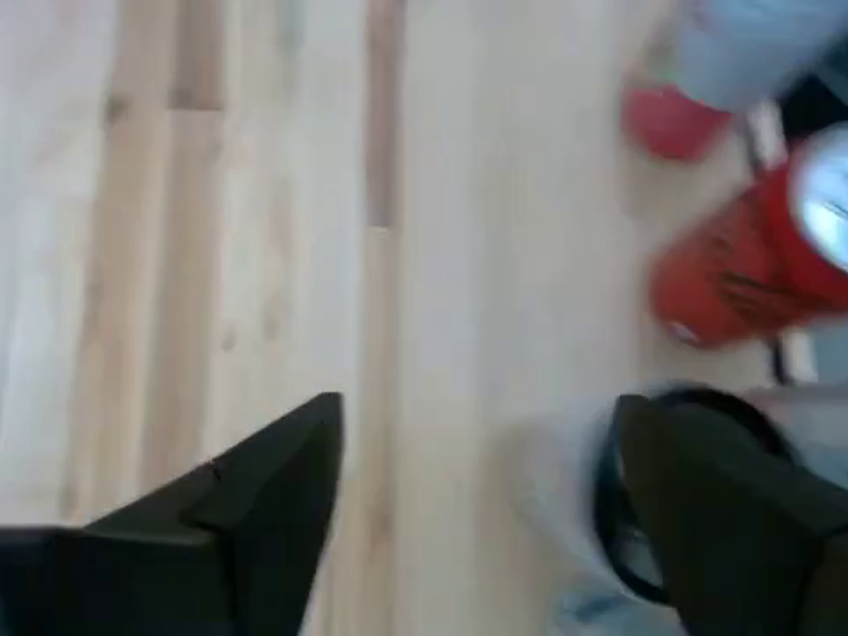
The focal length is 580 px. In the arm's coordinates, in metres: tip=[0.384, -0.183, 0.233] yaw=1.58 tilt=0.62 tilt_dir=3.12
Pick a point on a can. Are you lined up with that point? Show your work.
Can: at (840, 237)
Spot straight below the gripper: (441, 455)
Error right in the picture ≈ 0.124 m
Error up in the picture ≈ 0.063 m
Picture right, in the arm's axes = (cos(yaw), sin(yaw)) = (cos(1.58), sin(1.58)) = (-0.009, 1.000)
Picture up, in the arm's axes = (-sin(yaw), cos(yaw)) = (-1.000, -0.009)
Move = error right · picture right + error up · picture up = 0.124 · (-0.009, 1.000) + 0.063 · (-1.000, -0.009) = (-0.064, 0.123) m
New position = tip + move = (0.384, -0.183) + (-0.064, 0.123) = (0.320, -0.060) m
Length of the move = √((-0.064)² + 0.123²) = 0.139 m
Lined up (within 0.02 m)? 0.139 ≥ 0.02, so no
